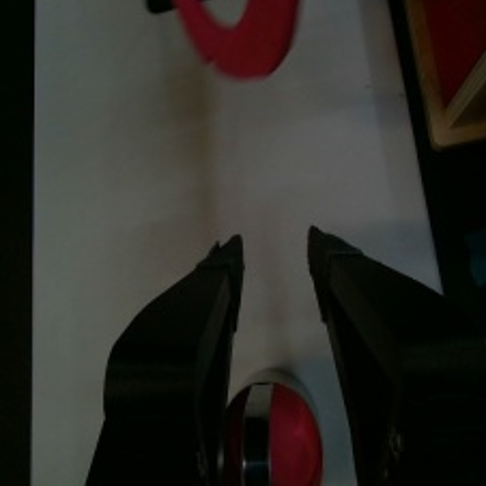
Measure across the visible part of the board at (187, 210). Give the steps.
Real size ≈ 26.5 cm
Edge pixels: (35, 210), (426, 210)
Size in pixels = 426 - 35 = 391 px
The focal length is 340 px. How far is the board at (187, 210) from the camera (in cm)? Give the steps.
Depth = focal length * real size / size in pixels = 340 * 26.5 / 391 = 23.0 cm
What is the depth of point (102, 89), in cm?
24.7
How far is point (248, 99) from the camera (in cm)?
23.0
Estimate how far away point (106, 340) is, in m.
0.218
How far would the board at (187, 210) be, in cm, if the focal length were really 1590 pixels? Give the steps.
Depth = focal length * real size / size in pixels = 1590 * 26.5 / 391 = 107.8 cm
